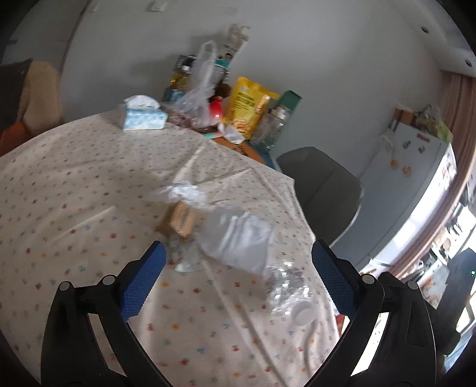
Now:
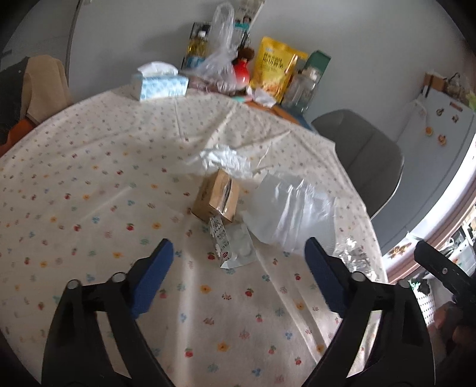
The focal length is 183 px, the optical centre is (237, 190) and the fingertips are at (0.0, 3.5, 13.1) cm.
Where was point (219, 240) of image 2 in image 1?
[176, 251]
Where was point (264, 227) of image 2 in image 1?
[210, 245]
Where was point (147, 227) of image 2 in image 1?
[126, 237]
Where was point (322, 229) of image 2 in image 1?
[257, 250]
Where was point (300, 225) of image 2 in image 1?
[239, 246]
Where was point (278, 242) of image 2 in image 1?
[220, 257]
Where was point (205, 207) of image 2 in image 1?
[166, 226]
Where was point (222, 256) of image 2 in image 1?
[177, 262]
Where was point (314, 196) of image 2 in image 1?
[256, 224]
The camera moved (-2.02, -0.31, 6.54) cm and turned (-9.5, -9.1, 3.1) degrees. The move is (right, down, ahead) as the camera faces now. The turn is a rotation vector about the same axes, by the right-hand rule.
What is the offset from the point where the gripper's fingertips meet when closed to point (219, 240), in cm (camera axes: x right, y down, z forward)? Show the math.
Match in image 1: (176, 251)
Lens distortion: too large to triangulate
Depth by eye ≈ 14.5 cm
Right of the camera = (x - centre x) * depth / focal length = (219 - 237) * 14.5 / 183 = -1.4 cm
Down from the camera = (y - centre y) * depth / focal length = (240 - 190) * 14.5 / 183 = 4.0 cm
From the fingertips = (right, down, depth) - fingertips = (-1.4, 4.0, 14.5) - (0.0, 3.5, 13.1) = (-1.4, 0.5, 1.4) cm
Would the fingertips close on that exact spot? maybe
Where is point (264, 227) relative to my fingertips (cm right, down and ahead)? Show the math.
Match in image 1: (210, 245)
Lens distortion: too large to triangulate
Depth by eye ≈ 17.3 cm
Right of the camera = (x - centre x) * depth / focal length = (264 - 237) * 17.3 / 183 = 2.6 cm
Down from the camera = (y - centre y) * depth / focal length = (227 - 190) * 17.3 / 183 = 3.5 cm
From the fingertips = (right, down, depth) - fingertips = (2.6, 3.5, 17.3) - (0.0, 3.5, 13.1) = (2.6, 0.0, 4.2) cm
Would the fingertips close on that exact spot? no
